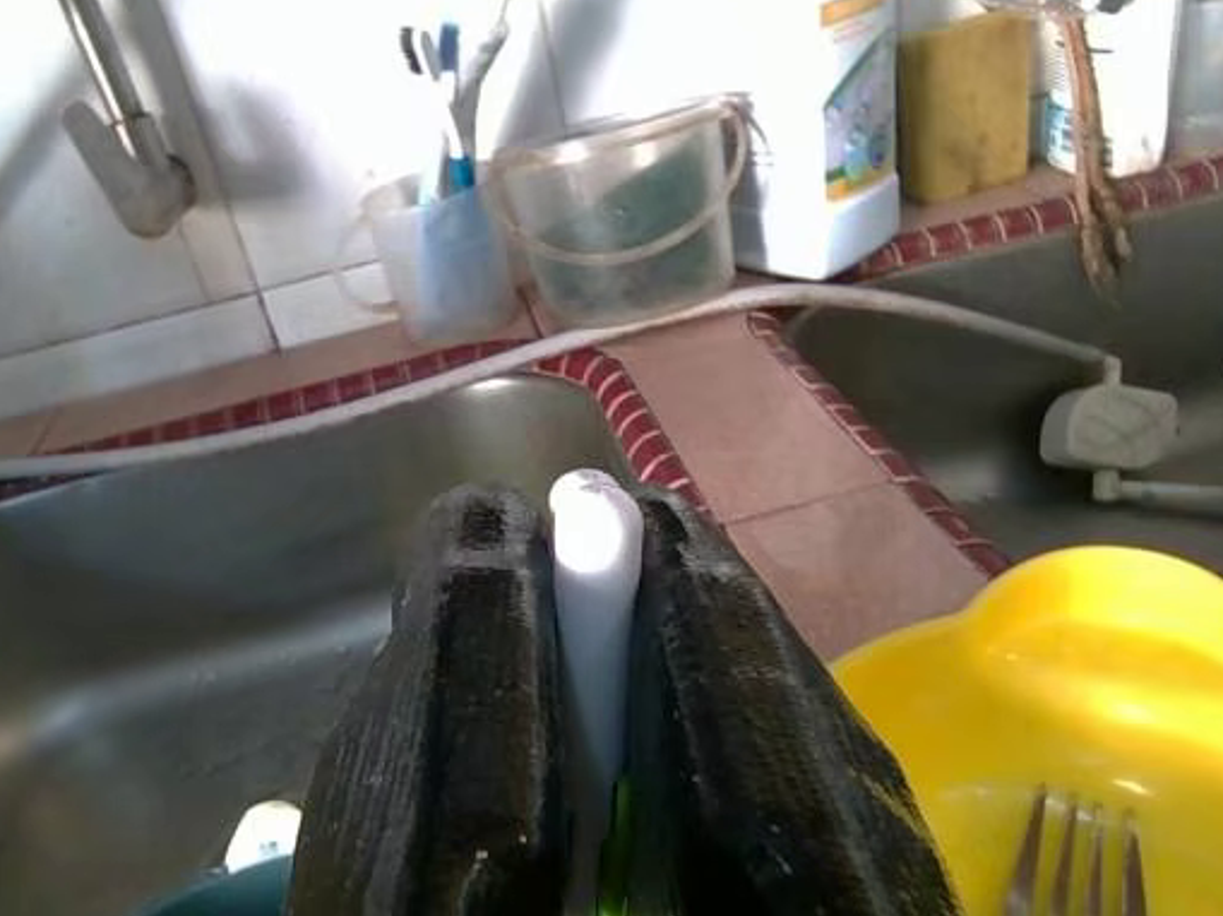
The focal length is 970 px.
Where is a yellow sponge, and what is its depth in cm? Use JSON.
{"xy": [964, 70], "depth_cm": 51.2}
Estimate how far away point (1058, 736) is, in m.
0.193
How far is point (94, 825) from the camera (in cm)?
48.4
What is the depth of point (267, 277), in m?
0.552
